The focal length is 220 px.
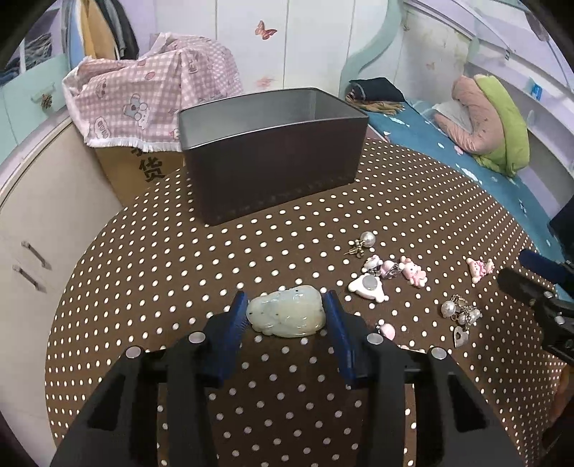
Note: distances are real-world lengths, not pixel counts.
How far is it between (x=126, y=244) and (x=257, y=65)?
135.8 centimetres

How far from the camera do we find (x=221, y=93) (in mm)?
721

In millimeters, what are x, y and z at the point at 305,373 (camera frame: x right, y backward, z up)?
(9, -104, -71)

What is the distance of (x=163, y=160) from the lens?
67.1cm

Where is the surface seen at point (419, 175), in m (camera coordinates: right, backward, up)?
(0.154, -0.219, 0.077)

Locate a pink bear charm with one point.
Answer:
(479,269)

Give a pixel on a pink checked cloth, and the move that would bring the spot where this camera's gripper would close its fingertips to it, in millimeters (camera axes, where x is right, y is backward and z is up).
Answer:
(151, 90), offset (-389, -299, 462)

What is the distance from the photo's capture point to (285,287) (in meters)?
0.14

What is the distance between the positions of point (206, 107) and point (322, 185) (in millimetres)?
131

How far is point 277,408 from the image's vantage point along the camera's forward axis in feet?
0.30

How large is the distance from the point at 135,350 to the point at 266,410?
2.83 inches

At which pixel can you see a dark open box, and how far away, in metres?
(273, 158), 0.143 metres

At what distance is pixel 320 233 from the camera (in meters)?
0.16

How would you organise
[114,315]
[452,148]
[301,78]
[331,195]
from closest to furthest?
1. [114,315]
2. [331,195]
3. [452,148]
4. [301,78]

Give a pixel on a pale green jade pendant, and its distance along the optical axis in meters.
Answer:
[287, 316], 0.116 meters

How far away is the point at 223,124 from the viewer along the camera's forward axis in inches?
7.55

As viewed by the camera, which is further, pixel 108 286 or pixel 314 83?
pixel 314 83

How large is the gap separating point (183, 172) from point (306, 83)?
1.36 metres

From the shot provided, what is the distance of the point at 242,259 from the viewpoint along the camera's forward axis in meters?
0.15

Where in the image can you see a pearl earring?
(362,243)

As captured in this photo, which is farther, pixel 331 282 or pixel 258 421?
pixel 331 282

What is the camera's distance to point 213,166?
128 mm
